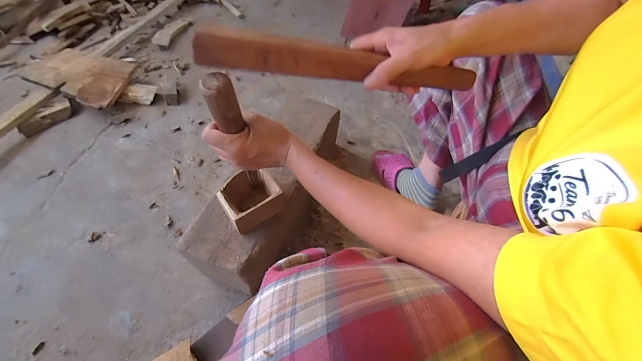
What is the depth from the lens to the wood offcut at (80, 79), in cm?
89.8
